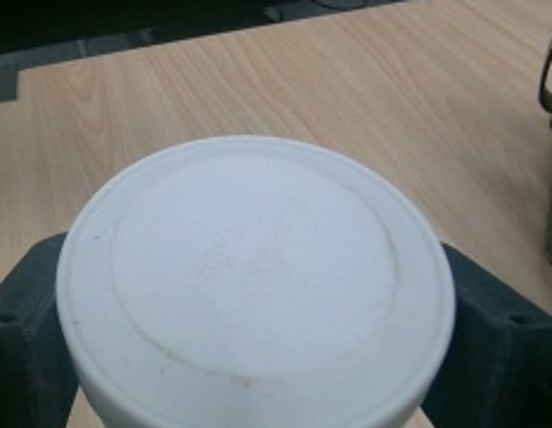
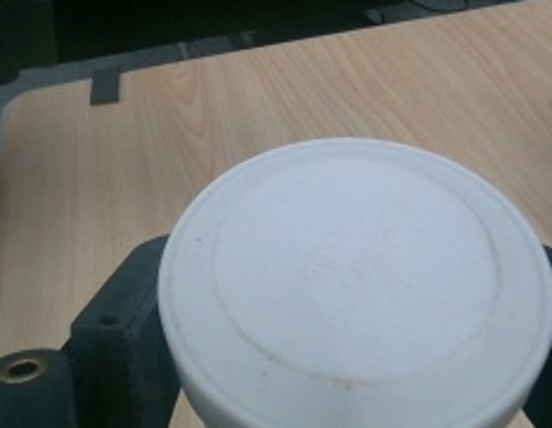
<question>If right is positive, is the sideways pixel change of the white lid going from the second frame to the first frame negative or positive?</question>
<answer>negative</answer>
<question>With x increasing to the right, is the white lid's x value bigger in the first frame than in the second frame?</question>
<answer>no</answer>
